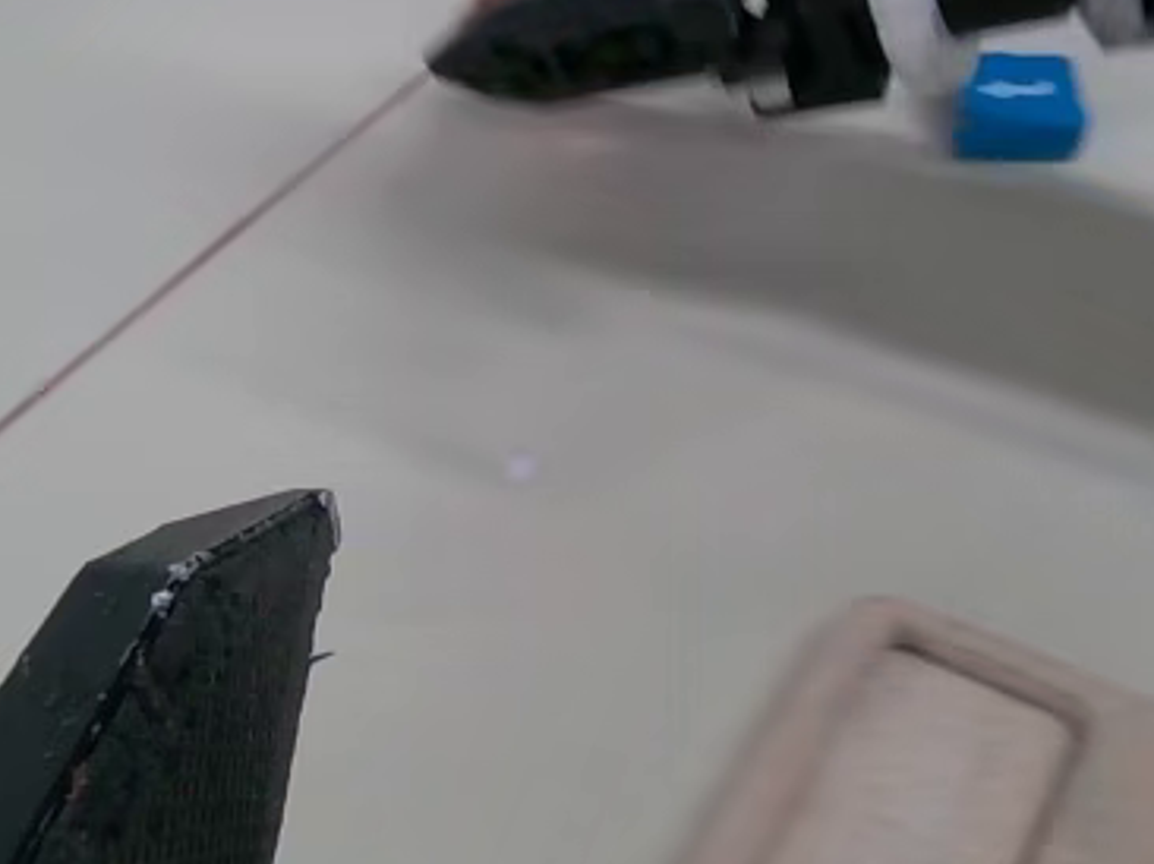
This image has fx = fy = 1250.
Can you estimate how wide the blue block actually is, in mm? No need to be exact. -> About 28 millimetres, judging by the image.
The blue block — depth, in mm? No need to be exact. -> Maybe 268 millimetres.
